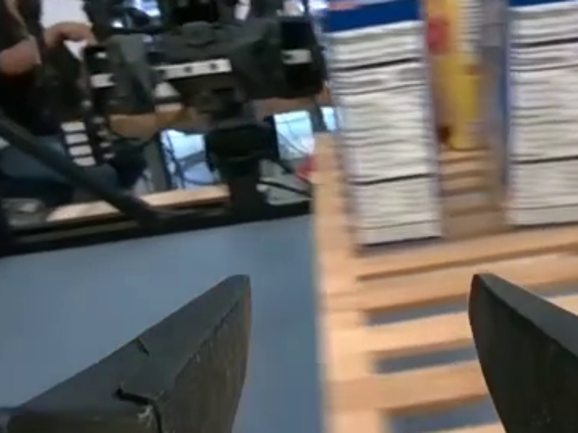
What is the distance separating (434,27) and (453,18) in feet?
0.061

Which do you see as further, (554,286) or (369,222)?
(369,222)

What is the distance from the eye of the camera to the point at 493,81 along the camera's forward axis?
232 mm

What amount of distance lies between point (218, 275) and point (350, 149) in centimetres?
42.8

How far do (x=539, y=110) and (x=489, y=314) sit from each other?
0.507ft

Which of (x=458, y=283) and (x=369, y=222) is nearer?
(x=458, y=283)

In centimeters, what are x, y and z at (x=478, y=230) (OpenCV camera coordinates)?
(9.6, 0.7, 25.3)

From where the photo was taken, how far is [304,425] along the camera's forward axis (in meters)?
0.384

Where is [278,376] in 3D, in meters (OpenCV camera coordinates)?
(-0.008, 0.137, 0.441)

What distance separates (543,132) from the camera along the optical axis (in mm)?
218

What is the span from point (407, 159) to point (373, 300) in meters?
0.064

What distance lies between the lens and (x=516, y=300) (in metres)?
0.087

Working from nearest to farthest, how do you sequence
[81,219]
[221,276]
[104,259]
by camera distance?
[221,276]
[104,259]
[81,219]

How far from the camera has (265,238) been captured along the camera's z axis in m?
0.704

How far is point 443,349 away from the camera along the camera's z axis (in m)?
0.187

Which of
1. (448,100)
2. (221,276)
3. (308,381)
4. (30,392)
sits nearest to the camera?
(448,100)

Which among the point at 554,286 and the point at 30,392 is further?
the point at 30,392

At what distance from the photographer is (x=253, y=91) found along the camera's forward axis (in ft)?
1.312

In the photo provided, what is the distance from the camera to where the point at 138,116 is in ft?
1.313

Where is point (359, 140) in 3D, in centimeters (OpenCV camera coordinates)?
(3.1, -3.4, 22.5)

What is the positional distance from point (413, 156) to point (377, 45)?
0.050m

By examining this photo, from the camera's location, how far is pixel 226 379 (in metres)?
0.088
